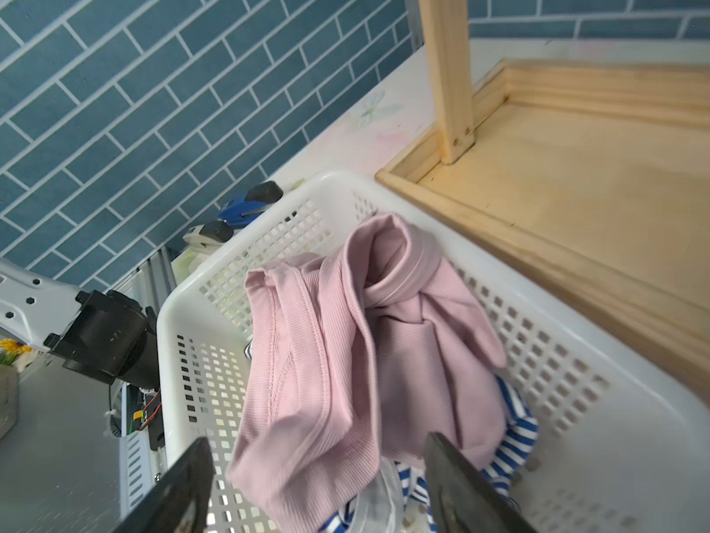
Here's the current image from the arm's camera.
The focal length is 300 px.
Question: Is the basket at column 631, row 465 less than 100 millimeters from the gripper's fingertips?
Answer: No.

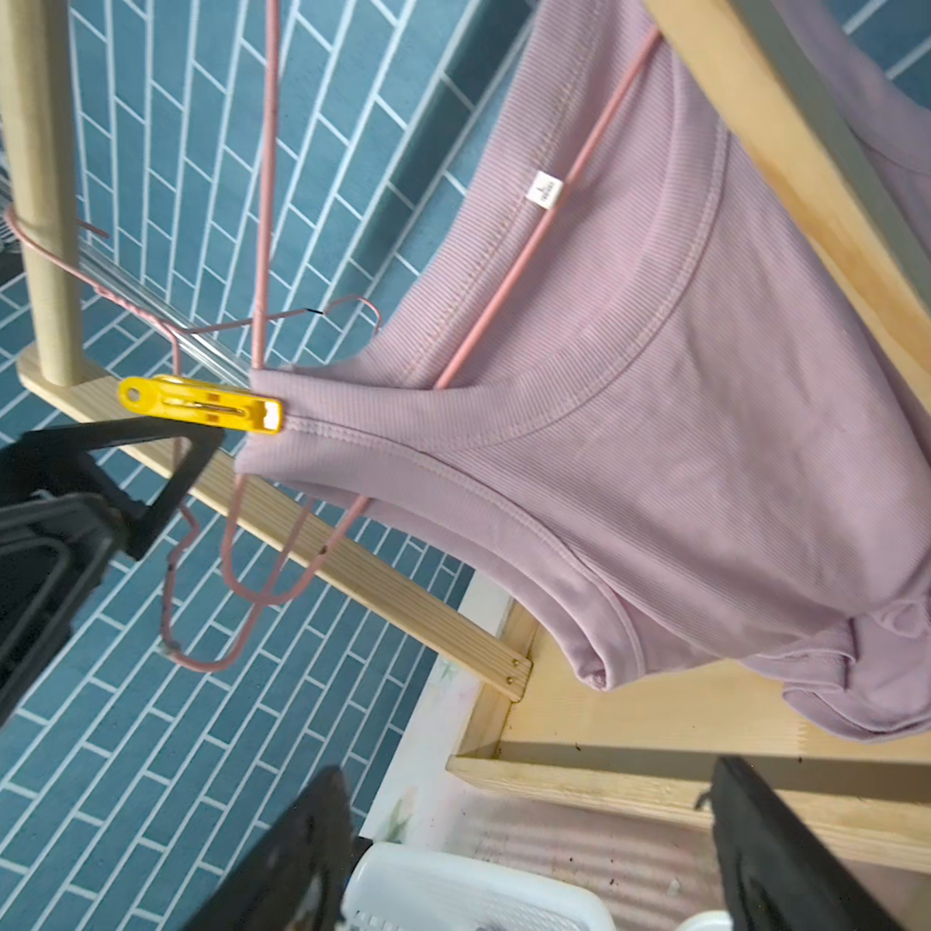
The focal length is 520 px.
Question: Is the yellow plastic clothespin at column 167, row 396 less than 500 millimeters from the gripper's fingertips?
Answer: Yes.

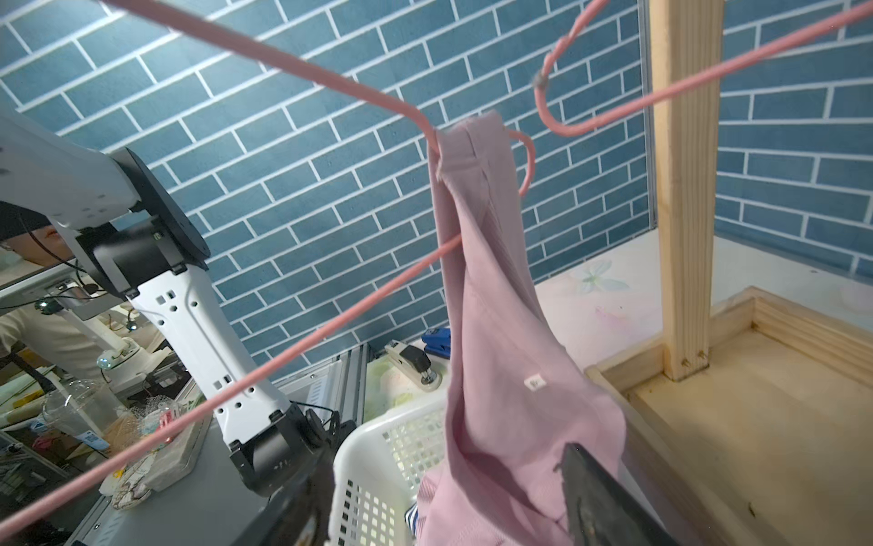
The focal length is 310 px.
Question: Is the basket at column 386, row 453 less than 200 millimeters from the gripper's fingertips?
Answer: No.

